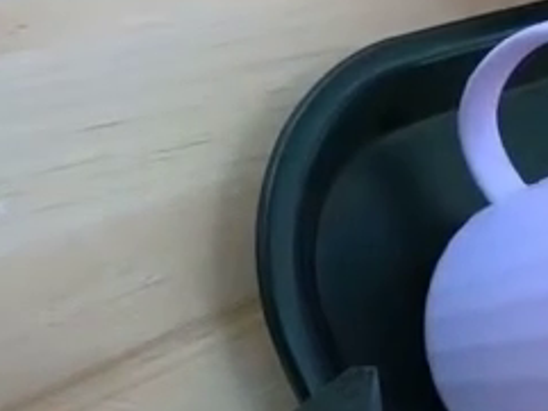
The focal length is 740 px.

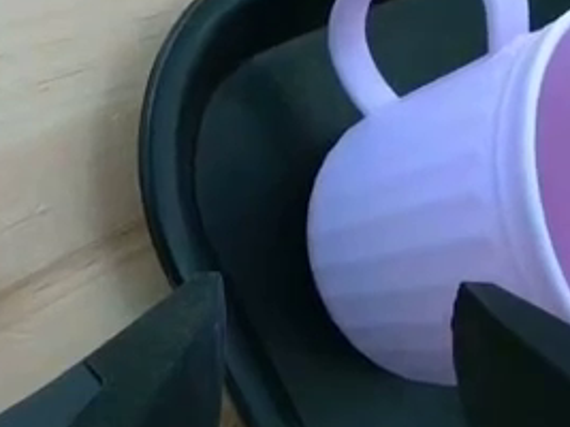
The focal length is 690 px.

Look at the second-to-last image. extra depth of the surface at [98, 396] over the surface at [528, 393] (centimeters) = 2.6
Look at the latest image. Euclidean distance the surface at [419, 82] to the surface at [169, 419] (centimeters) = 19.1
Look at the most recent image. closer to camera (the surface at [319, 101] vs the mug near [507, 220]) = mug near [507, 220]
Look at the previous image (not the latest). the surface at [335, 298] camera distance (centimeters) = 20.0
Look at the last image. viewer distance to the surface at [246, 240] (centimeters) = 19.4
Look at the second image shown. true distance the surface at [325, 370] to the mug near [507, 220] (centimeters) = 8.9
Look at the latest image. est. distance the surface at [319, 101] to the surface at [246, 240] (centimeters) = 5.2
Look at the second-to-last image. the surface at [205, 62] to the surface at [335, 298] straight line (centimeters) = 7.1
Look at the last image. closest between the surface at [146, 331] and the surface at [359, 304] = surface at [146, 331]
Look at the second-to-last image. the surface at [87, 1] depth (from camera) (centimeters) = 19.9
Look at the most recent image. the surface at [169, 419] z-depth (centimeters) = 7.2
